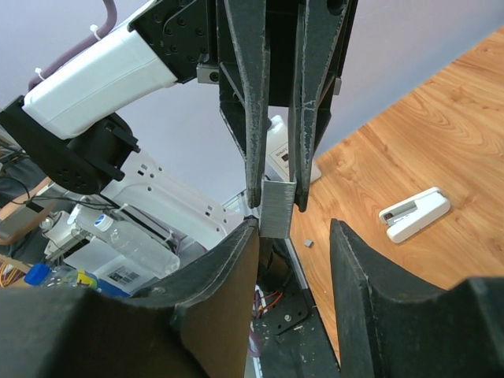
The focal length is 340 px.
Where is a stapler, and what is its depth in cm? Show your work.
Position in the image: (409, 216)
Endpoints: (408, 199), (423, 228)
Size in pixels = √((423 - 408)² + (228 - 199)²) = 33 px
Physical size ≈ 5.1 cm
Depth = focal length × physical size / size in pixels = 340 × 5.1 / 33 = 52.5 cm
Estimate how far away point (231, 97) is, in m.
0.173
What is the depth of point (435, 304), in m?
0.040
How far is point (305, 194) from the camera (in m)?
0.129
